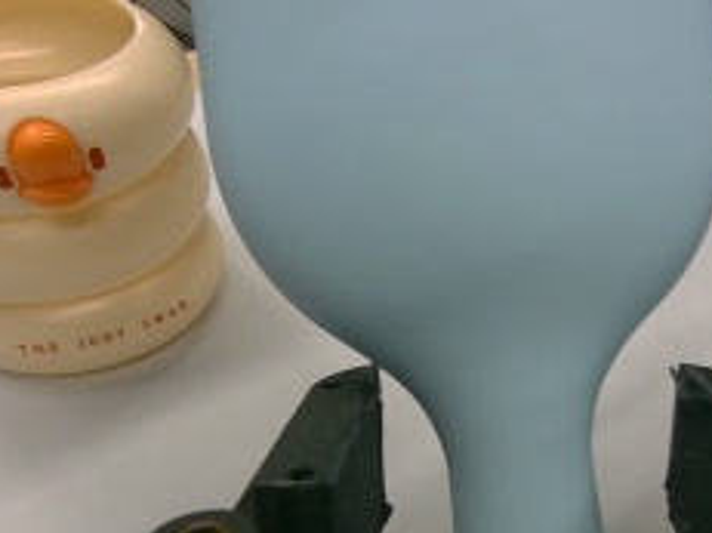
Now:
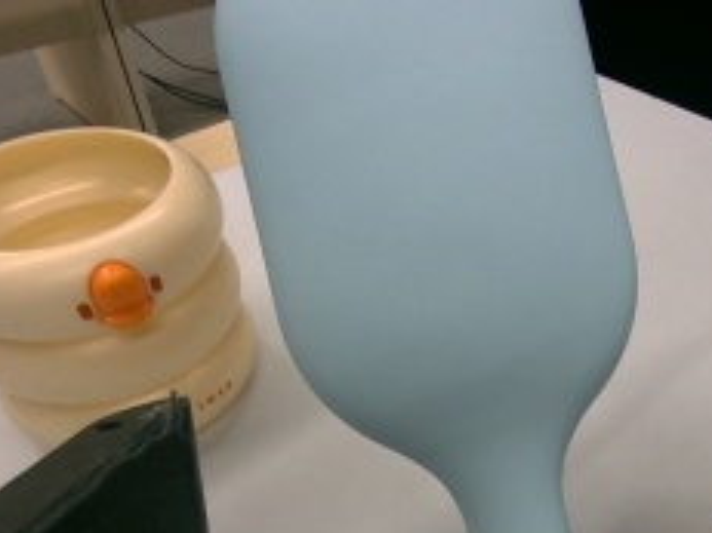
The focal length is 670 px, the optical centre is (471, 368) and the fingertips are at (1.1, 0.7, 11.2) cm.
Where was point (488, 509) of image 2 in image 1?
[485, 449]
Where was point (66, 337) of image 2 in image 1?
out of view
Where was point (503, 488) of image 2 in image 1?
[510, 422]
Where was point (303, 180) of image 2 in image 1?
out of view
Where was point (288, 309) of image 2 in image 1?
[229, 146]
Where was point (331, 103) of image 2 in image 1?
out of view
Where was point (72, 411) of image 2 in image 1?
out of view
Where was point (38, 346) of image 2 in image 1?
out of view
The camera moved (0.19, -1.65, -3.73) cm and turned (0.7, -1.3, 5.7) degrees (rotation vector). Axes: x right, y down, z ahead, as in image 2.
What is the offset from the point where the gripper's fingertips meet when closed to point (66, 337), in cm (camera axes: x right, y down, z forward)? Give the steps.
Same point in image 1: out of view, so can't triangulate
Depth ≈ 21.9 cm
Right of the camera ≈ -13.4 cm
Down from the camera ≈ -1.0 cm
Offset = (right, down, depth) - fingertips = (-13.4, -1.0, 21.9) - (1.1, 0.7, 11.2) = (-14.5, -1.7, 10.7) cm
Between the fingers? no
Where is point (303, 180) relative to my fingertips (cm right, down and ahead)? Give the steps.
Same point in image 1: out of view, so can't triangulate
Depth ≈ 11.9 cm
Right of the camera = (x - centre x) × depth / focal length = (303 - 471) × 11.9 / 670 = -3.0 cm
Down from the camera = (y - centre y) × depth / focal length = (180 - 368) × 11.9 / 670 = -3.3 cm
Offset = (right, down, depth) - fingertips = (-3.0, -3.3, 11.9) - (1.1, 0.7, 11.2) = (-4.1, -4.0, 0.7) cm
Between the fingers? no
